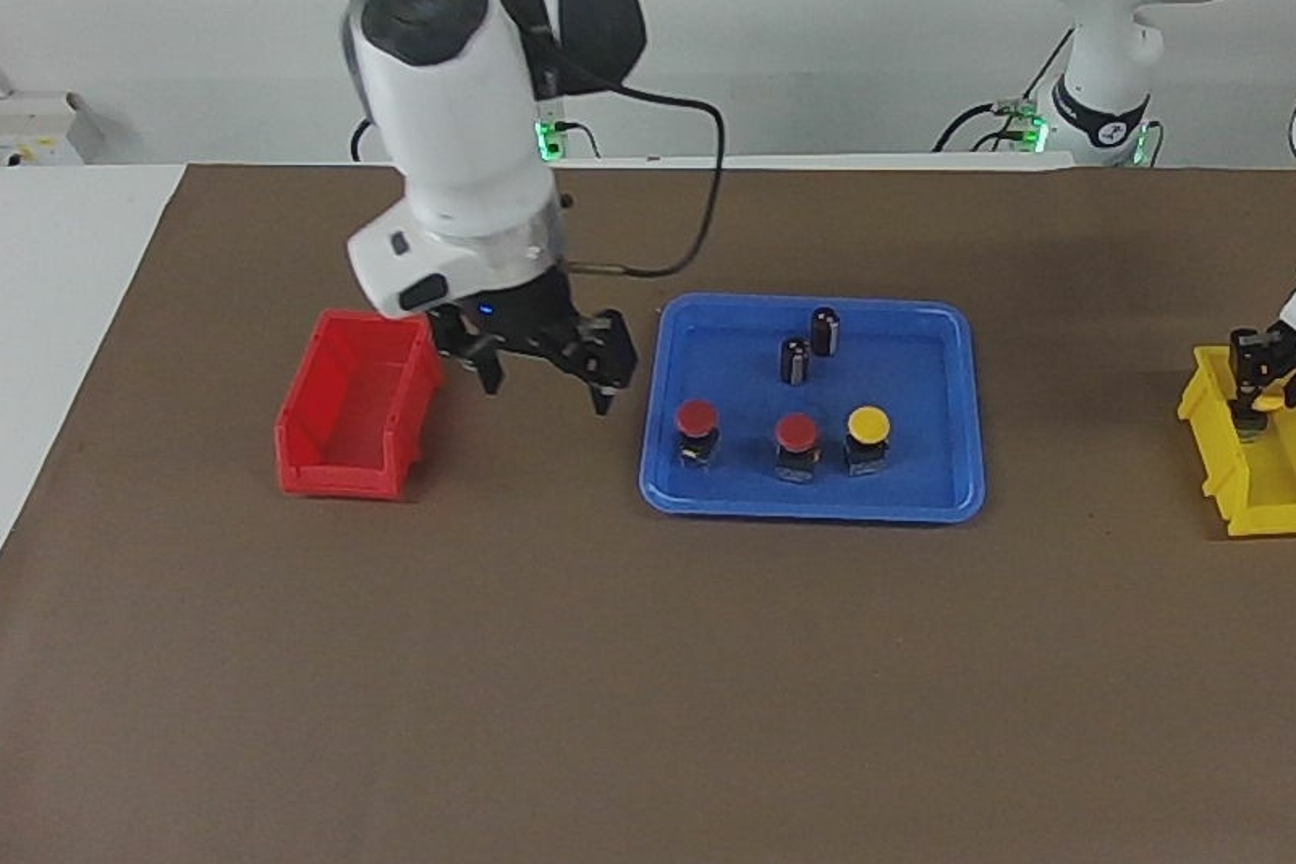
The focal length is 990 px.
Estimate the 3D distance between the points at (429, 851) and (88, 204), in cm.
88.9
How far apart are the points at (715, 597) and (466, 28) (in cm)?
57.2
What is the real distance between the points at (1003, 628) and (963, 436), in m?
0.194
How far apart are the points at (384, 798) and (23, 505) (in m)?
0.485
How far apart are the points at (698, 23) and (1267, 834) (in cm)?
151.0
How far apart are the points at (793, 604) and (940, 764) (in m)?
0.187
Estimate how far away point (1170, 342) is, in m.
1.091
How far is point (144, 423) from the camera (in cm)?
101.3
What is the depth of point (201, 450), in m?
0.996
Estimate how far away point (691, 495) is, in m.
0.958
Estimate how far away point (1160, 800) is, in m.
0.821
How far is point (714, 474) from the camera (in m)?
0.991
